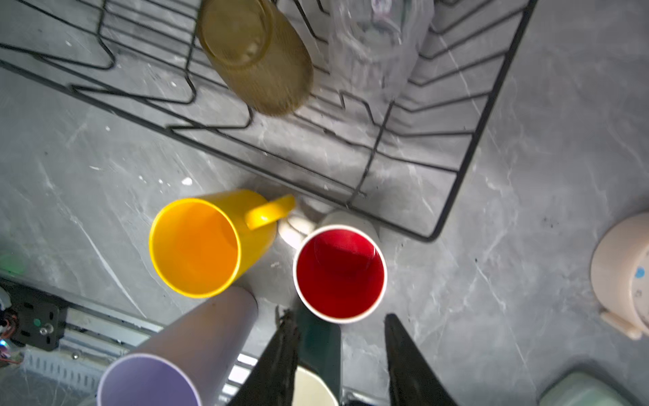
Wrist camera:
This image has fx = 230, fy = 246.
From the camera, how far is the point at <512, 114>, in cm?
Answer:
25.1 centimetres
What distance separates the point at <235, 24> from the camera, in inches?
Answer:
5.5 inches
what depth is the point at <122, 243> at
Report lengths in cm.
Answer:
30.2 centimetres
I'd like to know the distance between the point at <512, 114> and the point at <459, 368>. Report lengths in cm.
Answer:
29.3 centimetres
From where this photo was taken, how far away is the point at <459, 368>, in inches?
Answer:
11.3 inches
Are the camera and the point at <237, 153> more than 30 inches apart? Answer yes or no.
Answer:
no
